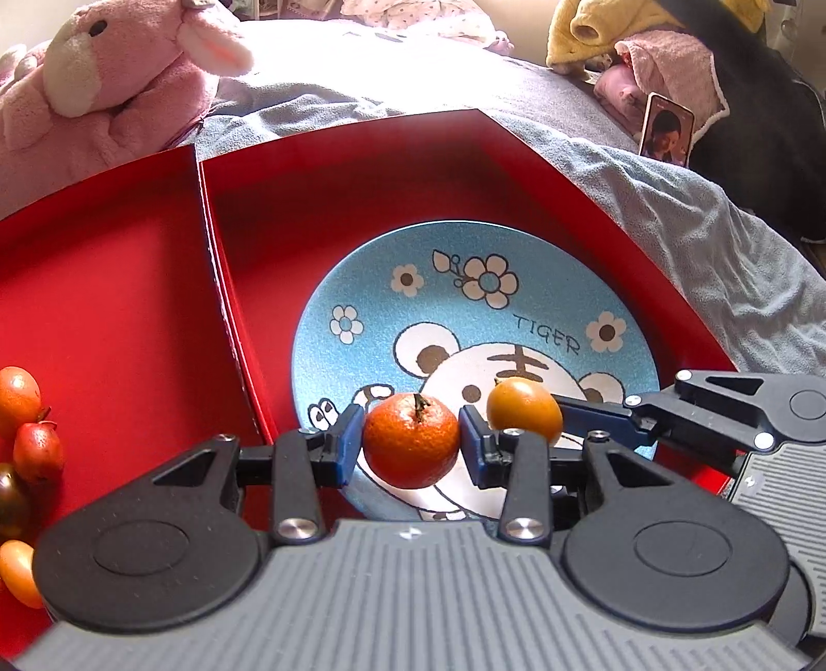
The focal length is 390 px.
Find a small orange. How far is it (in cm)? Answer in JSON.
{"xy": [411, 432], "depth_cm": 12.9}
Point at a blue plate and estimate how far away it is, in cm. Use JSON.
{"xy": [440, 308], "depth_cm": 24.0}
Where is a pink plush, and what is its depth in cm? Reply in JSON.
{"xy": [127, 73], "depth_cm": 23.4}
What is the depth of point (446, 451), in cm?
12.9
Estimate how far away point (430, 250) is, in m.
0.25
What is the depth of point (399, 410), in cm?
13.5
